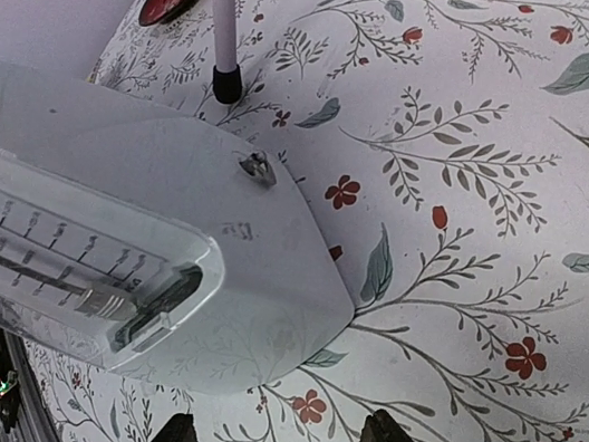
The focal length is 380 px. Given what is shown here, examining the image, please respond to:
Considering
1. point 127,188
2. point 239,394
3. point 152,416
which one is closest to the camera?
point 127,188

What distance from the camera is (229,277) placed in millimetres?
108

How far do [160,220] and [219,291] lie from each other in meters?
0.027

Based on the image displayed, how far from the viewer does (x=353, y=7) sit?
8.36 inches

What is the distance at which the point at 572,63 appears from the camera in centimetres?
12.3

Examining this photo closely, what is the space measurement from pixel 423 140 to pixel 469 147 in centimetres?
2.1

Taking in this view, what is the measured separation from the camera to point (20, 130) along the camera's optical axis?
3.16 inches

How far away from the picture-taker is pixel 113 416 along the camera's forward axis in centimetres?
22.3

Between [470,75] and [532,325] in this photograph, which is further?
[470,75]

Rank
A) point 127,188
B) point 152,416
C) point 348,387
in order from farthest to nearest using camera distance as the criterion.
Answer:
point 152,416, point 348,387, point 127,188

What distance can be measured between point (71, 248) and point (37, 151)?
0.098 ft

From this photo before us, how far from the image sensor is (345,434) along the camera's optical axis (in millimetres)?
133

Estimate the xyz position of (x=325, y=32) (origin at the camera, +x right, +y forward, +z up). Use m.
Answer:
(0.020, 0.219, 0.118)

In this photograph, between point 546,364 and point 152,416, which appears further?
point 152,416

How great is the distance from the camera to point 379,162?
166 mm

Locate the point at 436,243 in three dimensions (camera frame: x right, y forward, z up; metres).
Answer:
(0.055, 0.140, -0.008)

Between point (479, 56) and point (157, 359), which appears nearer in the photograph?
point (157, 359)

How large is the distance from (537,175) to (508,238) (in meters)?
0.027

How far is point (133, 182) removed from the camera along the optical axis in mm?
100

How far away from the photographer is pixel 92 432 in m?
0.233

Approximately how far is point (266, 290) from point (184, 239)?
0.030 meters

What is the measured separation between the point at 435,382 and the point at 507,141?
3.79 inches

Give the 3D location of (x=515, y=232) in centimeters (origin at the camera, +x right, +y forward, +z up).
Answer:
(8.0, 12.2, -0.4)
